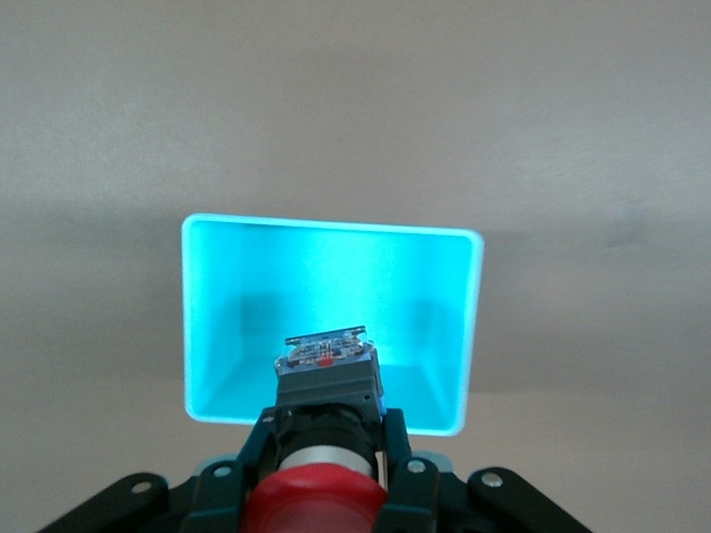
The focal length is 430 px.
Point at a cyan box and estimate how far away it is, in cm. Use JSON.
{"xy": [264, 280], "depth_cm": 28.1}
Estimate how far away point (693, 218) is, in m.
0.273
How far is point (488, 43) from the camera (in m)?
0.255
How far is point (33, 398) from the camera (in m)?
0.299
